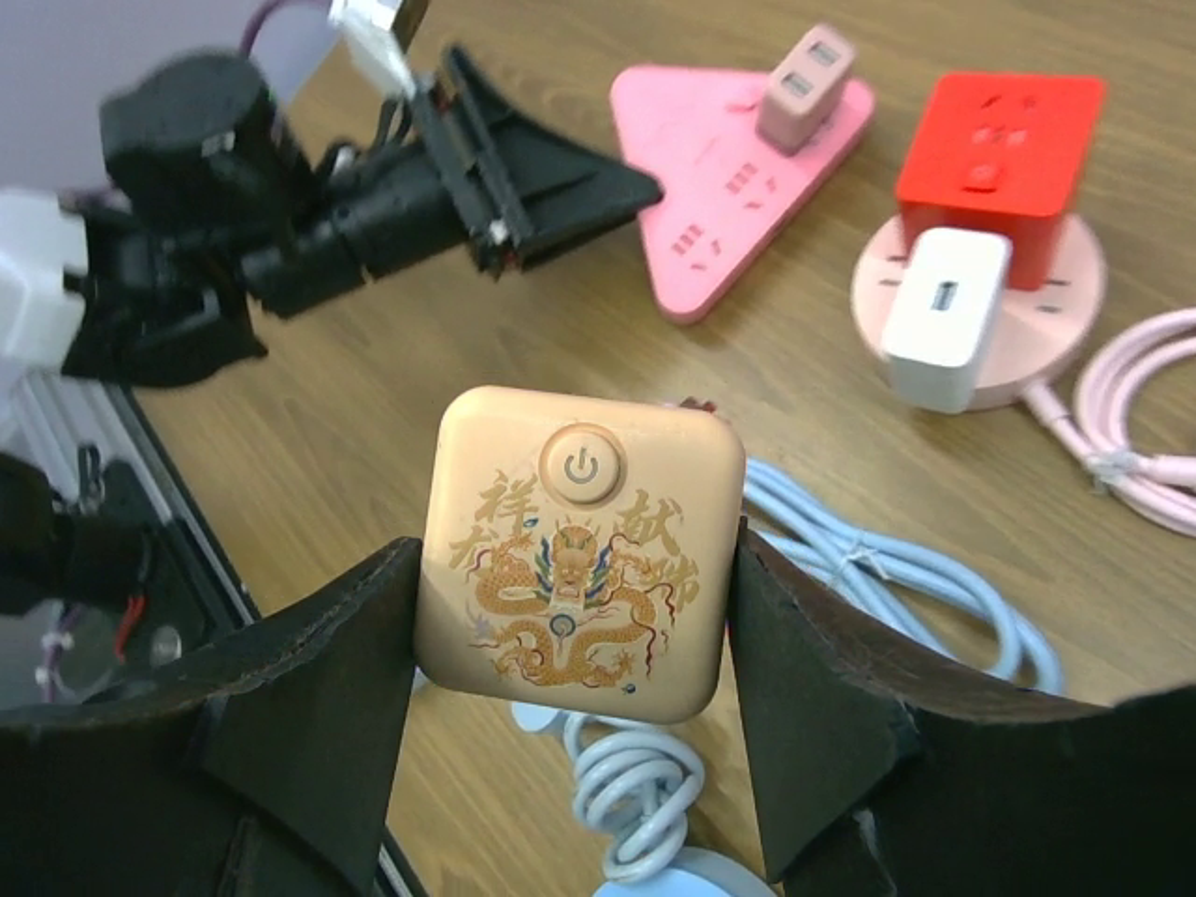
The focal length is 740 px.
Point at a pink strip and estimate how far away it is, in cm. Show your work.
Position in the image: (739, 159)
Opposite edges: (735, 281), (742, 72)
Apparent span = √((742 - 735)² + (281 - 72)²) = 209 px
Real span ≈ 10.7 cm
Depth = focal length × real span / apparent span = 740 × 10.7 / 209 = 37.9 cm
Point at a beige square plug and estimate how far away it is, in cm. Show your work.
Position in the image: (580, 554)
Opposite edges: (424, 533), (730, 573)
Apparent span = √((730 - 424)² + (573 - 533)²) = 309 px
Real span ≈ 5.5 cm
Depth = focal length × real span / apparent span = 740 × 5.5 / 309 = 13.2 cm
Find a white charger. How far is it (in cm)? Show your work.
Position in the image: (944, 316)
Opposite edges: (915, 404), (972, 232)
Apparent span = √((972 - 915)² + (404 - 232)²) = 181 px
Real span ≈ 7.0 cm
Depth = focal length × real span / apparent span = 740 × 7.0 / 181 = 28.6 cm
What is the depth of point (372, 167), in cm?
35.3
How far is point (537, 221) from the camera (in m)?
0.362
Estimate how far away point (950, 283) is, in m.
0.273
